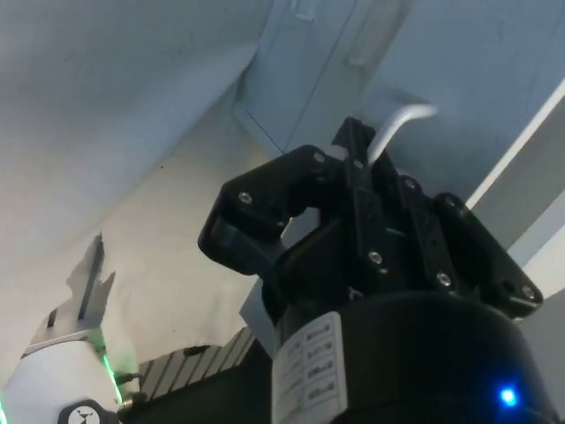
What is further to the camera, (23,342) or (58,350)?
(58,350)

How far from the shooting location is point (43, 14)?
416 millimetres

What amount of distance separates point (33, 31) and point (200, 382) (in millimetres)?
872

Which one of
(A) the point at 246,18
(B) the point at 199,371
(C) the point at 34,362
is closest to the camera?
(A) the point at 246,18

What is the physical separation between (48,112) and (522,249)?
402 millimetres

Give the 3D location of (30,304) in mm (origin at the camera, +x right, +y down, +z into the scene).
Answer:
(-298, 97, 636)

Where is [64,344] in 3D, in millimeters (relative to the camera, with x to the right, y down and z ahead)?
(-290, 163, 716)

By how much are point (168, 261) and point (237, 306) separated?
0.787 feet

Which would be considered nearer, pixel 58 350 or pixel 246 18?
pixel 246 18

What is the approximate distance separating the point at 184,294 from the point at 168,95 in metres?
0.389

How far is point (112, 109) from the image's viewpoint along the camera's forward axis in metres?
0.510

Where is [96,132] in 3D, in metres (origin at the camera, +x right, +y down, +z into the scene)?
(-0.180, -0.086, 0.519)

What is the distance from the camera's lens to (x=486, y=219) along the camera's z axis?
15.28 inches

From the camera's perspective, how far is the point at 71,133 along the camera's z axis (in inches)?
19.93

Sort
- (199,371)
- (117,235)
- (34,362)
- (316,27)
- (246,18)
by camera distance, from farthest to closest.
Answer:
(199,371)
(34,362)
(117,235)
(246,18)
(316,27)

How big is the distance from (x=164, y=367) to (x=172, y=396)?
135 mm

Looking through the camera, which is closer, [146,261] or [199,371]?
[146,261]

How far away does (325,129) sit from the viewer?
1.635ft

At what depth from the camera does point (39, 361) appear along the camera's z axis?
68.8 cm

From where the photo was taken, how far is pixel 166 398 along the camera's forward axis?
1.092 m

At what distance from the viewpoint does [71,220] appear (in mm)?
575

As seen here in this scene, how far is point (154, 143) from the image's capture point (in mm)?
553

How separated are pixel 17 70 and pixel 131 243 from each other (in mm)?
276
